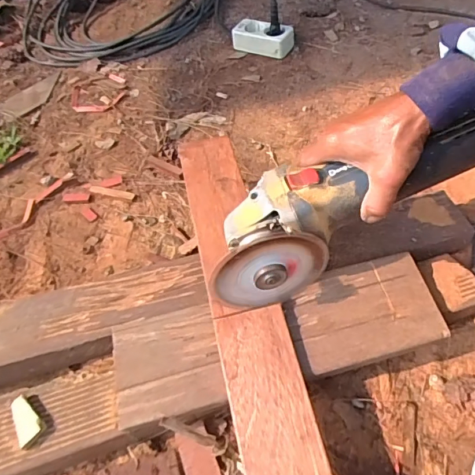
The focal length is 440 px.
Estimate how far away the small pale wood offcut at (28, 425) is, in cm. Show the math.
Opposite edges: (20, 395), (31, 445)
Physical span ~ 4.5 cm
Apparent span = sqrt((31 - 20)**2 + (445 - 395)**2) = 51 px
Distance from the camera = focal length * physical span / apparent span = 440 * 4.5 / 51 = 38.8 cm
